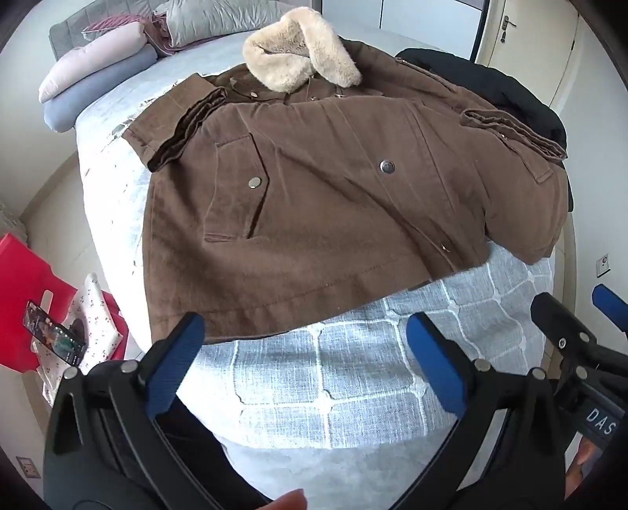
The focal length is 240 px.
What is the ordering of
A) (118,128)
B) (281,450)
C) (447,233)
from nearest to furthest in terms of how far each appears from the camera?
(281,450)
(447,233)
(118,128)

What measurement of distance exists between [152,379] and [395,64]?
0.500 meters

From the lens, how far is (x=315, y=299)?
167mm

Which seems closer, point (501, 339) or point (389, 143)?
point (501, 339)

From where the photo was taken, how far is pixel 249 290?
0.172 meters

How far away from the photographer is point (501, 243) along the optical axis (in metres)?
0.197

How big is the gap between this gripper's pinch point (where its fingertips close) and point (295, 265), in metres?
0.051

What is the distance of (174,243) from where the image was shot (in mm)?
188

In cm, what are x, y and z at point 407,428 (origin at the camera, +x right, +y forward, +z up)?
(7.2, 12.4, -12.7)

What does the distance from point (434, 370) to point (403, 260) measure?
110 mm

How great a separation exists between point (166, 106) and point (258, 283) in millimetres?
303

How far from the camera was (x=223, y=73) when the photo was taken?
1.064ft

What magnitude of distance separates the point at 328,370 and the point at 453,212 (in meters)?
0.175

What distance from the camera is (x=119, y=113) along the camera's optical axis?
346mm

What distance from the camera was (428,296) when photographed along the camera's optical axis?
18.3 centimetres

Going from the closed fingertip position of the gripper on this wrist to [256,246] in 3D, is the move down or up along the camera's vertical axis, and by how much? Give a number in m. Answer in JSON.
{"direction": "up", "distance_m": 0.036}

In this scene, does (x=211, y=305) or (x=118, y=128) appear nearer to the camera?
(x=211, y=305)

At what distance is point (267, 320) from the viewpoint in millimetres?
162

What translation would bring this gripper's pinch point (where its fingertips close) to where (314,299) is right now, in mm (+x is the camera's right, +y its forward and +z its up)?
(7, 37, -1)

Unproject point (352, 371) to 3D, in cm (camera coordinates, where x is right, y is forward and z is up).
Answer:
(3.3, 15.1, -8.6)

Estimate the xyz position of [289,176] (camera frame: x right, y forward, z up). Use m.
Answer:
(-0.014, 0.210, 0.065)

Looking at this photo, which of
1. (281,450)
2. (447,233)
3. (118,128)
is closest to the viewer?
(281,450)

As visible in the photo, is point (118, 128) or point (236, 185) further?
point (118, 128)

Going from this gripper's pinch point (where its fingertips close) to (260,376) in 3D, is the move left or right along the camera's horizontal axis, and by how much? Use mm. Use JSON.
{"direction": "left", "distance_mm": 32}

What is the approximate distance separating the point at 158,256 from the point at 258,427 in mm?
157

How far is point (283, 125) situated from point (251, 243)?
12.3cm

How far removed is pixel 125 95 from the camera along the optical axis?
40.7 centimetres
